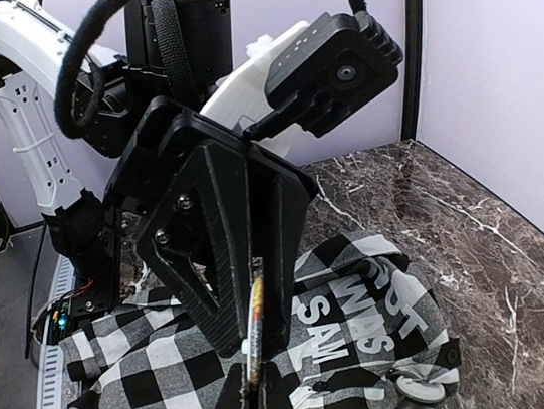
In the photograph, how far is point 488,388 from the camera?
307 millimetres

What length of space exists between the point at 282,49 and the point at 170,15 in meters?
0.079

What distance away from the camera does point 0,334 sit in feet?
1.320

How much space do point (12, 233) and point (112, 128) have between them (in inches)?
24.40

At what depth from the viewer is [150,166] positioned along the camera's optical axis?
144 millimetres

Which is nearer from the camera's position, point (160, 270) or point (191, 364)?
point (160, 270)

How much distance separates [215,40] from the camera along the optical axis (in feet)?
0.615

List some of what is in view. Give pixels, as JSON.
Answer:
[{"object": "braided black cable", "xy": [91, 22]}]

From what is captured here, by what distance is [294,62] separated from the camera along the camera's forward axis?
0.406 feet

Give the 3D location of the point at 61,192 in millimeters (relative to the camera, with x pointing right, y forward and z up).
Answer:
(-280, 400, 16)

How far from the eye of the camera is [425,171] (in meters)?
0.683

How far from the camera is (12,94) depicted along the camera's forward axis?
31.9cm

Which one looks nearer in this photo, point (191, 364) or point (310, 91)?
point (310, 91)

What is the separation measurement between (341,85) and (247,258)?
0.248 feet

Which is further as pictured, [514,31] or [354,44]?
[514,31]

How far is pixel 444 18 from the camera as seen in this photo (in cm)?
61.5

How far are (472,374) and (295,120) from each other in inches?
14.80

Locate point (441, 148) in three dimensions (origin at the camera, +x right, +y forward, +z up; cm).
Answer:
(41.3, 76.4, 13.5)
